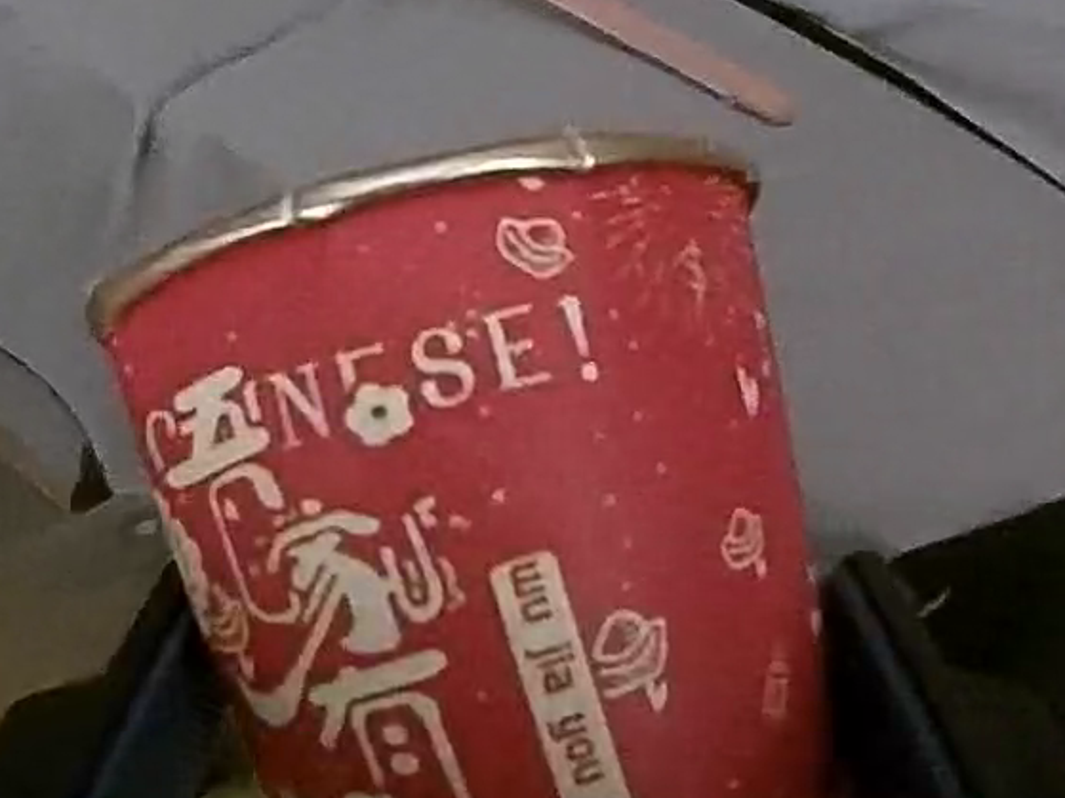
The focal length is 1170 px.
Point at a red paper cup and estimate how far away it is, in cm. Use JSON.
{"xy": [469, 448], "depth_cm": 8.8}
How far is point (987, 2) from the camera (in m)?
0.983
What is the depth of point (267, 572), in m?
0.091
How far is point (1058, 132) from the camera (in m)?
0.981
